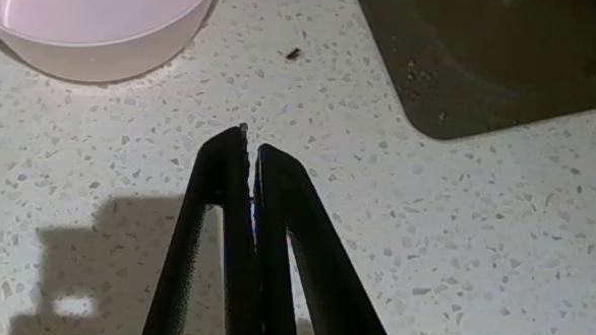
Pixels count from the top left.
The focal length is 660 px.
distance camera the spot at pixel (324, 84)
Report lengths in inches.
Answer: 12in
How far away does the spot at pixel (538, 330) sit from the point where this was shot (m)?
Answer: 0.26m
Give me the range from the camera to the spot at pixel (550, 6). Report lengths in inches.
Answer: 24in
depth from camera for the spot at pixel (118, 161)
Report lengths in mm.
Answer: 260mm
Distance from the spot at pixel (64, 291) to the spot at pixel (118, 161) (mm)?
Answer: 57mm
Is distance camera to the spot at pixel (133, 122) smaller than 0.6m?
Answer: yep
